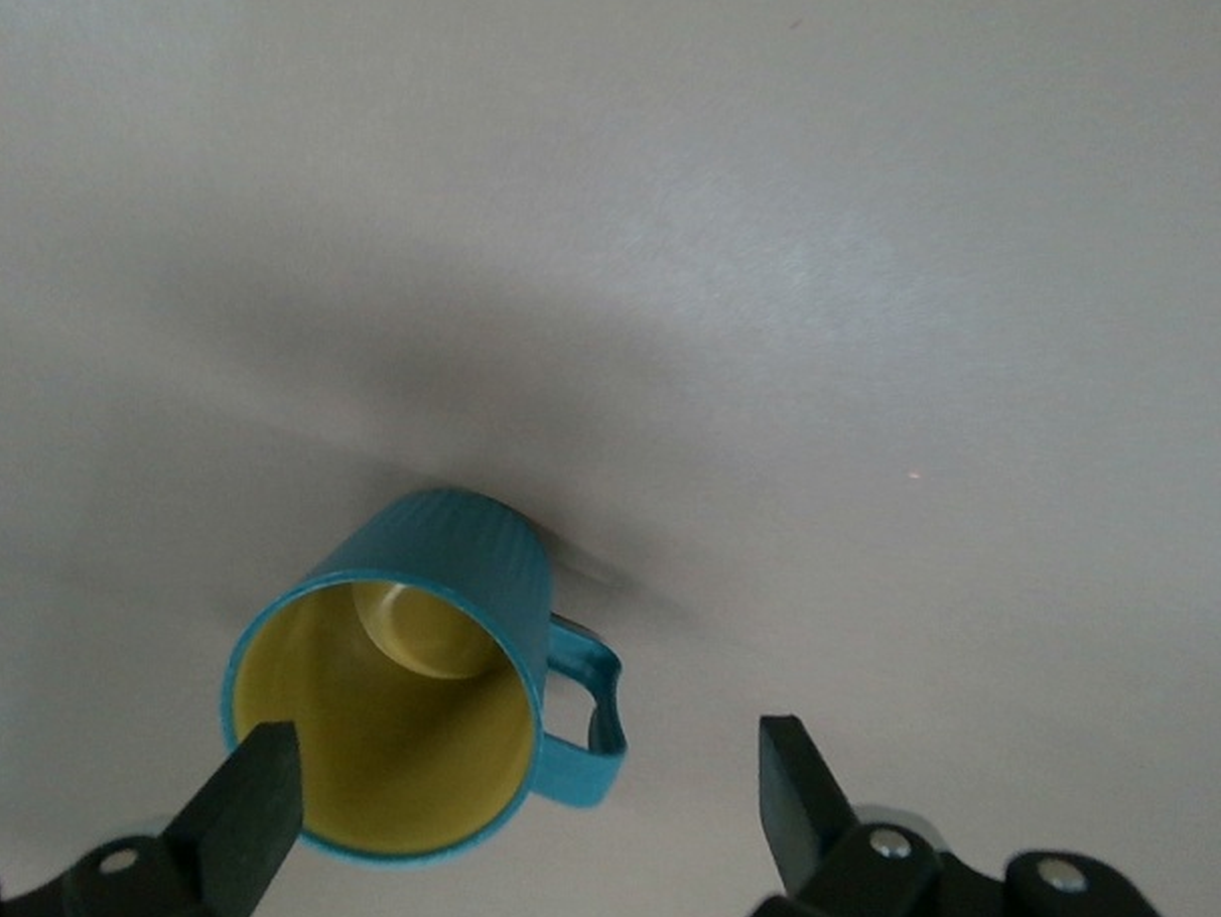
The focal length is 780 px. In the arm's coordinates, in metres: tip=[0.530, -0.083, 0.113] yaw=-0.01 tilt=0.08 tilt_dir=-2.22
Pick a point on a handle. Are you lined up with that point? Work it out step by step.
Handle: at (573, 776)
Where the gripper would land: (546, 646)
Gap right in the image: about 0.006 m
Gap up in the image: about -0.038 m
Image right, in the arm's axes = (cos(yaw), sin(yaw)) = (cos(-0.01), sin(-0.01)) = (1.000, -0.010)
Image up, in the arm's axes = (-sin(yaw), cos(yaw)) = (0.010, 1.000)
Move = gap right * image right + gap up * image up = 0.006 * (1.000, -0.010) + (-0.038) * (0.010, 1.000) = (0.006, -0.038) m
Target = tip + move = (0.530, -0.083) + (0.006, -0.038) = (0.536, -0.121) m
Distance to move = sqrt(0.006^2 + (-0.038)^2) = 0.038 m
Lined up (within 0.02 m)? 0.038 >= 0.02, so no
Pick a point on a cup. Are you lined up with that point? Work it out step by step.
Cup: at (408, 656)
Where the gripper would land: (546, 646)
Gap right in the image: about -0.057 m
Gap up in the image: about -0.038 m
Image right, in the arm's axes = (cos(yaw), sin(yaw)) = (cos(-0.01), sin(-0.01)) = (1.000, -0.010)
Image up, in the arm's axes = (-sin(yaw), cos(yaw)) = (0.010, 1.000)
Move = gap right * image right + gap up * image up = -0.057 * (1.000, -0.010) + (-0.038) * (0.010, 1.000) = (-0.057, -0.037) m
Target = tip + move = (0.530, -0.083) + (-0.057, -0.037) = (0.473, -0.120) m
Distance to move = sqrt((-0.057)^2 + (-0.037)^2) = 0.068 m
Lined up (within 0.02 m)? 0.068 >= 0.02, so no
